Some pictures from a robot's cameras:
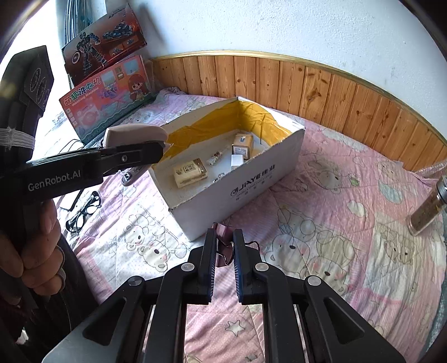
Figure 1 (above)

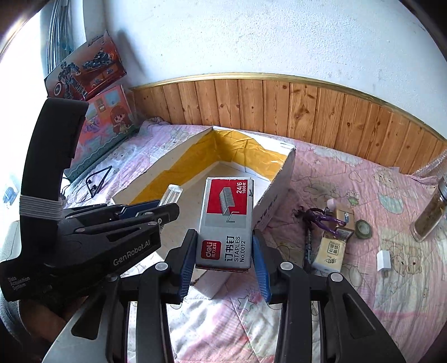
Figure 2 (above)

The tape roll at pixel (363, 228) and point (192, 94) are 73.0 centimeters apart.
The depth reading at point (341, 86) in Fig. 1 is 38.6 centimeters.
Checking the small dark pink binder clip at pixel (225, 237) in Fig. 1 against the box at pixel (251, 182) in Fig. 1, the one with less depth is the small dark pink binder clip.
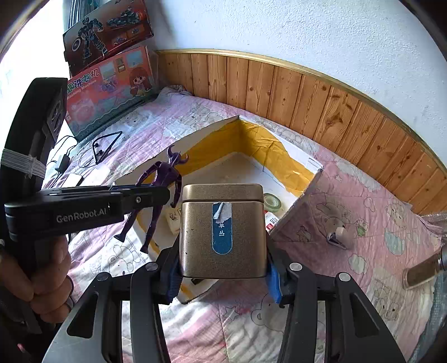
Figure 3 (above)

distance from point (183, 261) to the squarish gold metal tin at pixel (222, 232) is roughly 2.6 centimeters
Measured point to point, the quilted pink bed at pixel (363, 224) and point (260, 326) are 34.6 centimeters apart.
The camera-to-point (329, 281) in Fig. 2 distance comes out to 6.1 centimeters.
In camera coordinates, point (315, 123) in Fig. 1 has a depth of 52.3 centimeters.
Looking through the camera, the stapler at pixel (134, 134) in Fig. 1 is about 12.4 centimeters away.
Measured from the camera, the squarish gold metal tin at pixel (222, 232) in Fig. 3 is 8.4 centimeters away.
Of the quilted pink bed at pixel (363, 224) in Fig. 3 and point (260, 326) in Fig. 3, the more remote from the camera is the quilted pink bed at pixel (363, 224) in Fig. 3.
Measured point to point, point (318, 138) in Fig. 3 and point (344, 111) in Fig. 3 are 13.8 centimeters apart.
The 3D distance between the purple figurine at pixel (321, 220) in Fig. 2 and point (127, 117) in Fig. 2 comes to 95.6 centimeters.
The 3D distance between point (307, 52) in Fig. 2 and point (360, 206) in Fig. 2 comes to 46.1 centimeters.
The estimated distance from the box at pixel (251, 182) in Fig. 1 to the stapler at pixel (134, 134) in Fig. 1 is 21.4 centimeters.
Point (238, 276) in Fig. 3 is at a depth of 7.7 centimeters.
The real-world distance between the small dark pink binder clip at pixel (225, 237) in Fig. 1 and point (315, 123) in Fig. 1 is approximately 58.6 centimeters.
